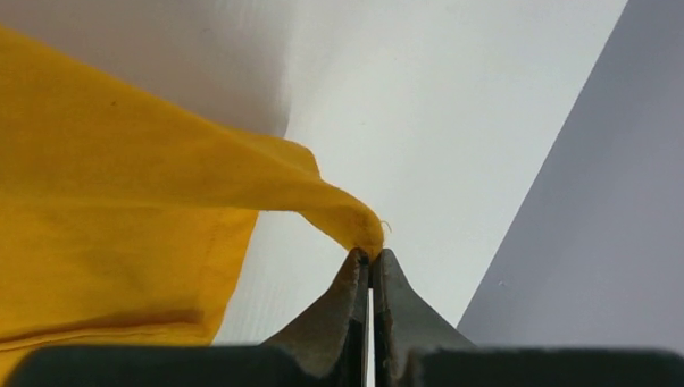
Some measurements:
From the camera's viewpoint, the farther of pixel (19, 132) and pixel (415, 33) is pixel (415, 33).
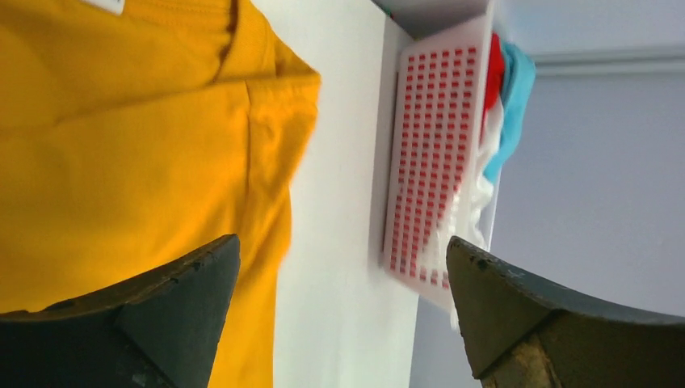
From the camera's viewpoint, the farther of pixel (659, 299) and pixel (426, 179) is pixel (659, 299).
